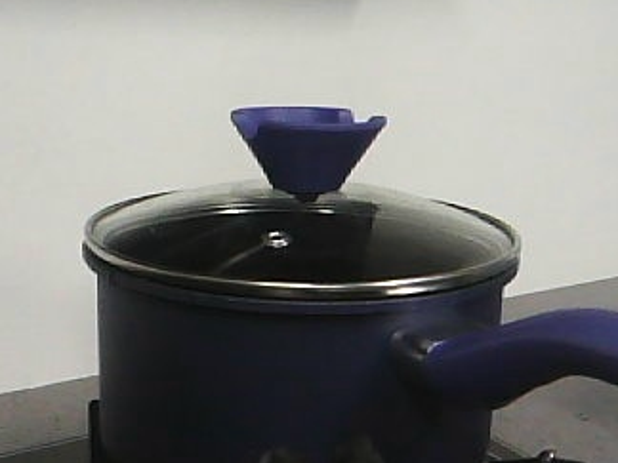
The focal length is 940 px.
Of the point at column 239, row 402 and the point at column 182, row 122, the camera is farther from the point at column 182, row 122.
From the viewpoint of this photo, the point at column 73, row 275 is 58.8 centimetres away.
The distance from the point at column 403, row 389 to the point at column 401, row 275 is 3.6 centimetres.
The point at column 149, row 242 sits 32.3 centimetres from the camera.
